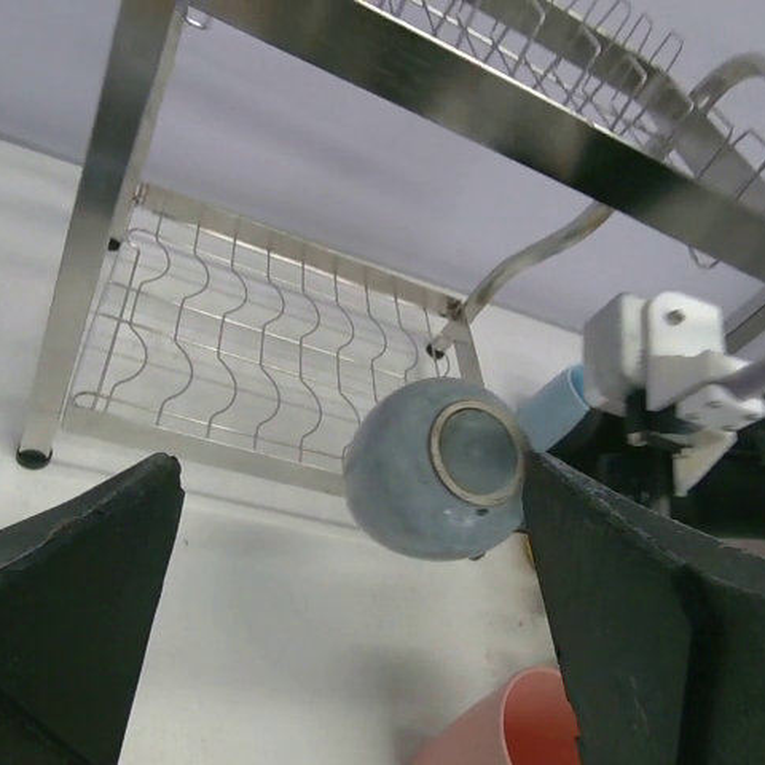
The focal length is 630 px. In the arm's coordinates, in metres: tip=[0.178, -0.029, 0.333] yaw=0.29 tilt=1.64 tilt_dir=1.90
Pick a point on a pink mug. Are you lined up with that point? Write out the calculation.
Pink mug: pixel (521, 724)
Going straight down, the gripper lands at: (101, 762)
Error right in the image: about 0.246 m
Error up in the image: about 0.036 m
Image right, in the arm's axes = (cos(yaw), sin(yaw)) = (cos(0.29), sin(0.29)) = (0.958, 0.286)
Image up, in the arm's axes = (-sin(yaw), cos(yaw)) = (-0.286, 0.958)
Move = error right * image right + error up * image up = 0.246 * (0.958, 0.286) + 0.036 * (-0.286, 0.958) = (0.225, 0.105) m
New position = tip + move = (0.178, -0.029) + (0.225, 0.105) = (0.403, 0.076) m
Distance to move = sqrt(0.225^2 + 0.105^2) = 0.248 m
Lined up (within 0.02 m)? 0.248 >= 0.02, so no
